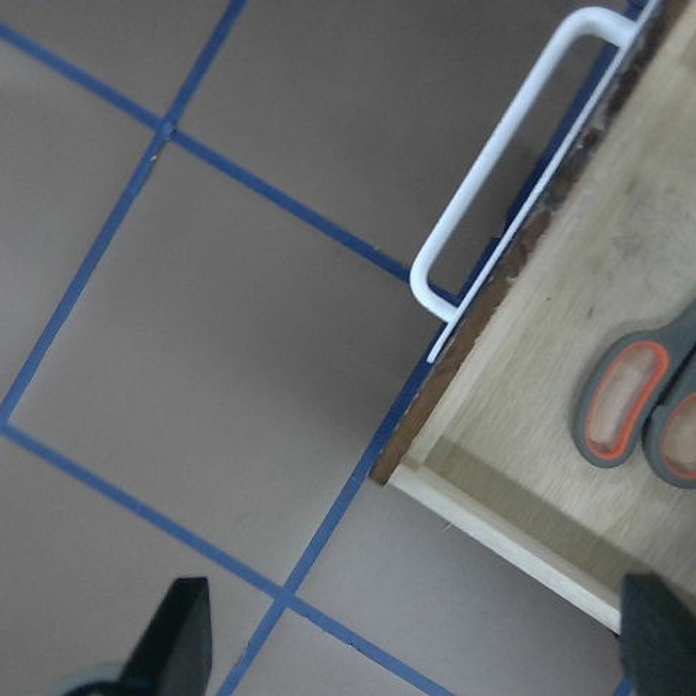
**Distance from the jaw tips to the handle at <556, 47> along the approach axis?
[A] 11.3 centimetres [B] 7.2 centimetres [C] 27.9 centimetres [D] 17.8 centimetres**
D

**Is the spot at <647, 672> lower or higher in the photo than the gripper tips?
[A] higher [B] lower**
B

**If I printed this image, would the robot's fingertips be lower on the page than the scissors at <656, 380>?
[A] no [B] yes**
B

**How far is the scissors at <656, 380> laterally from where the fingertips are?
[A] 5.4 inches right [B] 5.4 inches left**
A

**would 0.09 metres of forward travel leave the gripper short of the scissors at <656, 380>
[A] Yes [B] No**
A

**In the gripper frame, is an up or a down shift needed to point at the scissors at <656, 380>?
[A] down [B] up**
B

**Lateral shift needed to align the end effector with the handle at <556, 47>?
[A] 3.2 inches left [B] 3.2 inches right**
B

